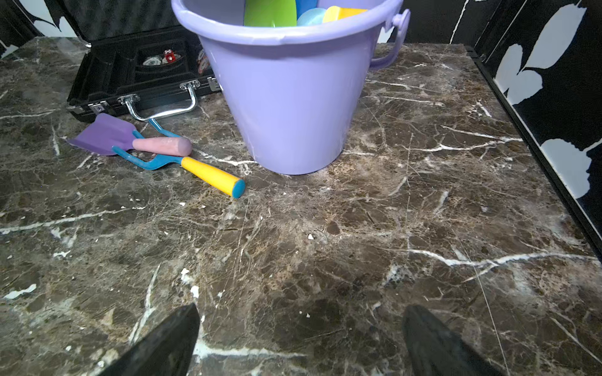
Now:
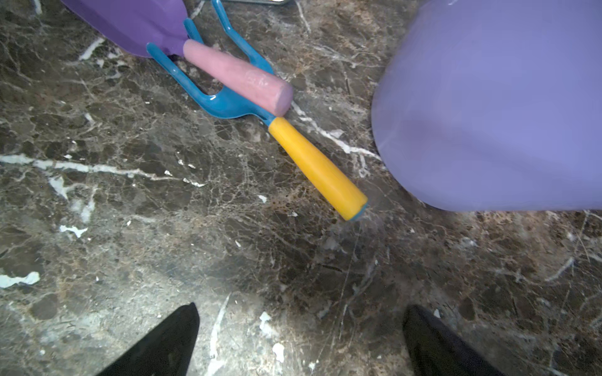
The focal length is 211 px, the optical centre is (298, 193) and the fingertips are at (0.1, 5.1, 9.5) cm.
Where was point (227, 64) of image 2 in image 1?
[153, 140]
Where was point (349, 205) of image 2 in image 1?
[227, 185]
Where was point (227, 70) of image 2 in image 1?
[153, 143]
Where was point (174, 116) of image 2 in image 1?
[128, 178]
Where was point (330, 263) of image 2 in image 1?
[229, 227]
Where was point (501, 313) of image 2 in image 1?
[360, 224]
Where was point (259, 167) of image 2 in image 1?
[180, 188]
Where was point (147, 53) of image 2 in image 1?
[112, 152]
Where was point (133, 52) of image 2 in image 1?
[105, 154]
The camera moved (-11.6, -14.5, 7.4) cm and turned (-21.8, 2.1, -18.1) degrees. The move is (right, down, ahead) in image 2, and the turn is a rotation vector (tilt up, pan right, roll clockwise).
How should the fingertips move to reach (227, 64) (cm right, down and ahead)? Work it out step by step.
Match in image 1: (153, 140)
Lens distortion: small
Corrected for the turn = (153, 140) rotated by (21.8, -2.1, 18.1) degrees = (148, -24)
Parallax in y = -24 - 64 = -88 px
Pixels from centre = -24 - 193 = -217 px
Depth = (focal length * move down - pixels from centre * move ahead) / parallax = (211 * (-14.5) - (-217) * 7.4) / (-88) = (-3059.5 - (-1605.8)) / (-88) = -1453.7 / (-88) = 16.5 cm
Right of the camera: about -5.5 cm
Down from the camera: about -9.4 cm
Offset = (right, down, depth) - fingertips = (-5.5, -9.4, 16.5) - (0.1, 5.1, 9.5) = (-5.6, -14.5, 7.0) cm
Would the fingertips close on that exact spot? no
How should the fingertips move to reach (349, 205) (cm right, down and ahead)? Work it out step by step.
Match in image 1: (227, 185)
Lens distortion: small
Corrected for the turn = (227, 185) rotated by (21.8, -2.1, 18.1) degrees = (230, 73)
Parallax in y = 73 - 205 = -132 px
Pixels from centre = 73 - 193 = -120 px
Depth = (focal length * move down - pixels from centre * move ahead) / parallax = (211 * (-14.5) - (-120) * 7.4) / (-132) = (-3059.5 - (-888)) / (-132) = -2171.5 / (-132) = 16.5 cm
Right of the camera = (x - centre x) * depth / focal length = (349 - 298) * 16.5 / 211 = 4.0 cm
Down from the camera = (y - centre y) * depth / focal length = (205 - 193) * 16.5 / 211 = 0.9 cm
Offset = (right, down, depth) - fingertips = (4.0, 0.9, 16.5) - (0.1, 5.1, 9.5) = (3.9, -4.2, 7.0) cm
Would the fingertips close on that exact spot? no
